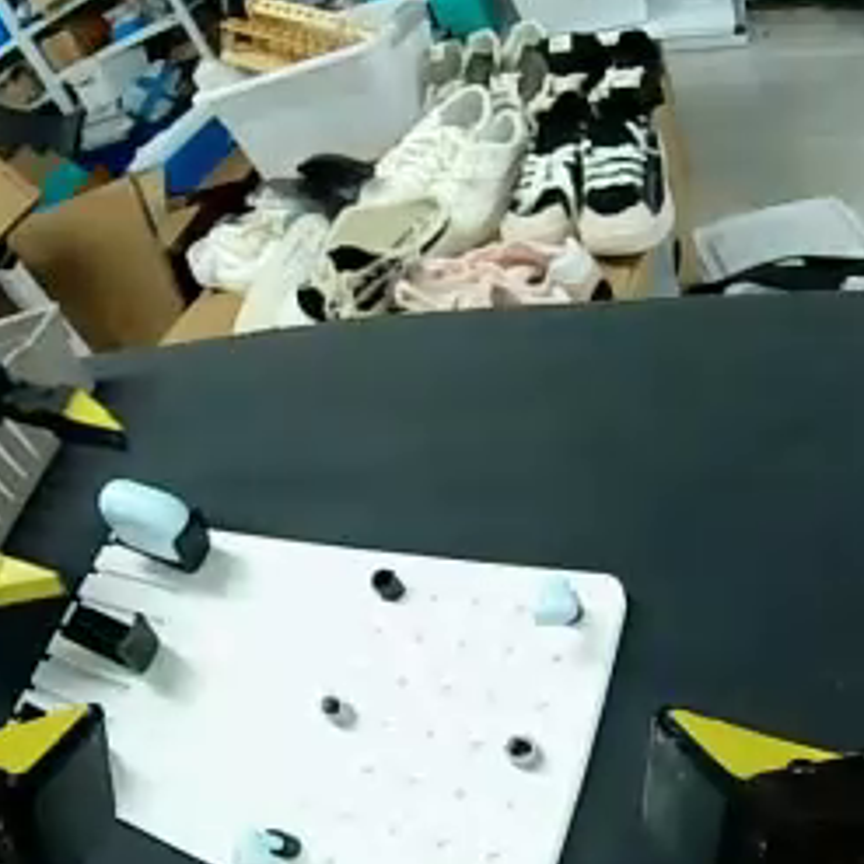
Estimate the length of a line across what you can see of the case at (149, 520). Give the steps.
Actual size ≈ 5.8 cm
Opposite edges: (100, 501), (207, 544)
Size in the image = √((207 - 100)² + (544 - 501)²) = 115 px
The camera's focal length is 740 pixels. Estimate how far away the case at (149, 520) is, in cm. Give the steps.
Depth = focal length × actual size / size in the image = 740 × 5.8 / 115 = 37.3 cm
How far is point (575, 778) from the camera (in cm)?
23.5
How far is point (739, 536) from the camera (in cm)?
27.6
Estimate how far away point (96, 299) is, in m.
1.686
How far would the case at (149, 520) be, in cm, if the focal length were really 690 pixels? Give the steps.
Depth = focal length × actual size / size in the image = 690 × 5.8 / 115 = 34.8 cm
